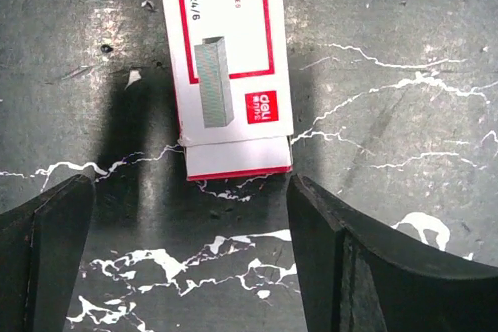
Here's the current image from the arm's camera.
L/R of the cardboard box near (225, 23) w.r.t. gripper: right
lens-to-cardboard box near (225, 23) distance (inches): 5.2
